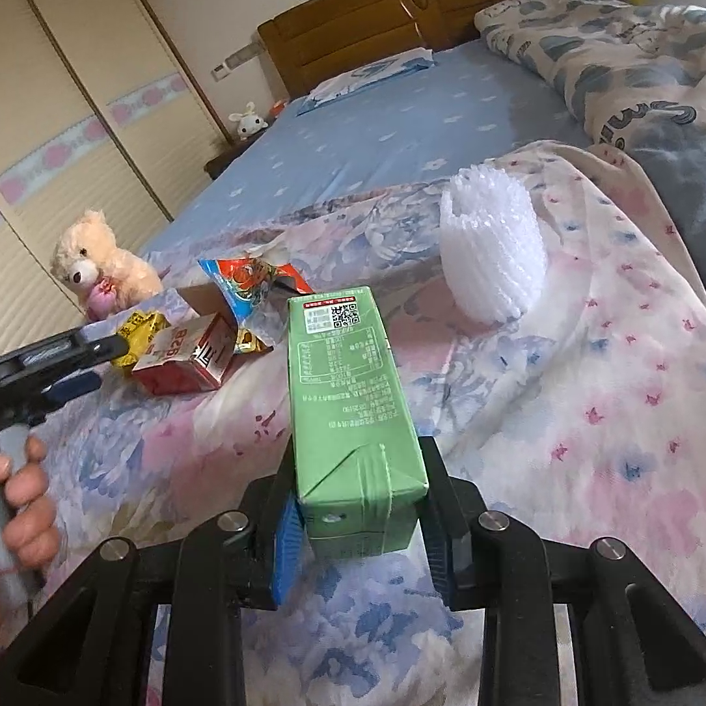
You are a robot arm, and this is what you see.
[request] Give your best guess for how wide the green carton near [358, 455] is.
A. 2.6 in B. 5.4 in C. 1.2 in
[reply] C.
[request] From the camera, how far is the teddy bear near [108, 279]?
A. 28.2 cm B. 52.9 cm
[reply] B.
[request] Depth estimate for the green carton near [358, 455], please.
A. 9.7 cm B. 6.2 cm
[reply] A.
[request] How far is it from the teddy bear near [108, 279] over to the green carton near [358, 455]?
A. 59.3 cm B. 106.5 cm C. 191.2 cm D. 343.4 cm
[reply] A.
